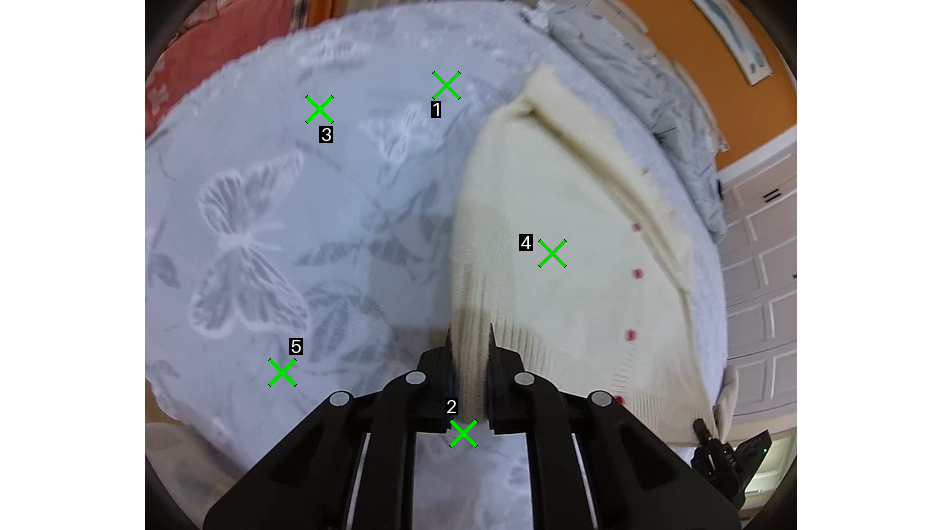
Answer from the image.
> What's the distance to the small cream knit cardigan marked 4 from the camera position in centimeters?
20.0 centimeters
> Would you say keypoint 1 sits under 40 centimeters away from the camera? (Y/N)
Y
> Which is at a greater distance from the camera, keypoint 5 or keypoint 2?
Keypoint 2
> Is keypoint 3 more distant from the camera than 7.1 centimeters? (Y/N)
Y
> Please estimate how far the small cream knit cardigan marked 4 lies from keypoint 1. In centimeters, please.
22.7 centimeters
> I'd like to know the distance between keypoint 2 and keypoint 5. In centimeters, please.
11.9 centimeters
